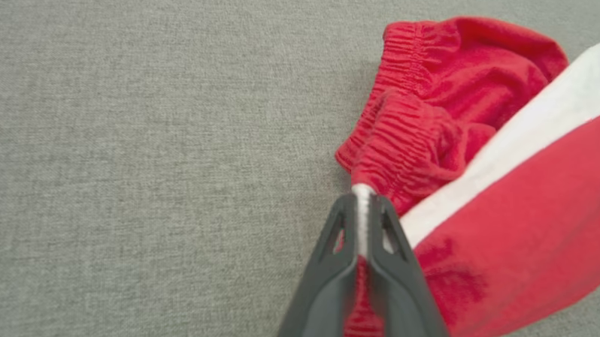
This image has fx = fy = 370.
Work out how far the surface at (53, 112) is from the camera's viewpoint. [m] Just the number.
0.169
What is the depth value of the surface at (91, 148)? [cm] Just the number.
16.0
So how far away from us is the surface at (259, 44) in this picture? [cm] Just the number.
21.3
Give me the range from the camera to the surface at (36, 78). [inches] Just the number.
7.1
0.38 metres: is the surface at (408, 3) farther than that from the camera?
No.
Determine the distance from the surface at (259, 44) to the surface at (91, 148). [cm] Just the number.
10.2
